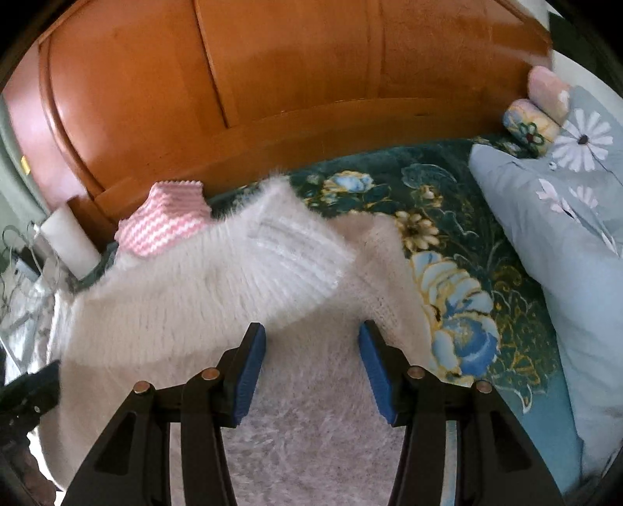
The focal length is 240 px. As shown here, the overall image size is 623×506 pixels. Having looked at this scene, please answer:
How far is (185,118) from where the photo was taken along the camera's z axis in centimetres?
29.2

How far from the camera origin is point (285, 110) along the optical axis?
340mm

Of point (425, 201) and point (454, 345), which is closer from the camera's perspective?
point (454, 345)

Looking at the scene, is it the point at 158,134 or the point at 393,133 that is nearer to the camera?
the point at 158,134

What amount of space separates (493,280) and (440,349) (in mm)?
132

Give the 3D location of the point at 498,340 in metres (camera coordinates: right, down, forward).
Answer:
(0.235, 0.096, 0.220)

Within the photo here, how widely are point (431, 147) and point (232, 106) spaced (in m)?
0.415

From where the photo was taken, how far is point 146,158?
309 millimetres

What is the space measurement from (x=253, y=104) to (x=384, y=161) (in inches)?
10.29

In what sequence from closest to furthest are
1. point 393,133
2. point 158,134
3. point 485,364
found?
point 485,364 → point 158,134 → point 393,133

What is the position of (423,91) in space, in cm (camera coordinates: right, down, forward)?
(23.3, -35.6, 36.0)

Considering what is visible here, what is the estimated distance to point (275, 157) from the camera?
1.316 feet

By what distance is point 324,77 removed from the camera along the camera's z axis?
0.310 metres

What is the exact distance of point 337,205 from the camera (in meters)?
0.365

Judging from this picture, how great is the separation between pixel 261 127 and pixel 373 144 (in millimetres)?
228

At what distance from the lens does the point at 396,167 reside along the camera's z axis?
407mm

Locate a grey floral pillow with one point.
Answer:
(564,217)

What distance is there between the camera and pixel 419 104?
383mm
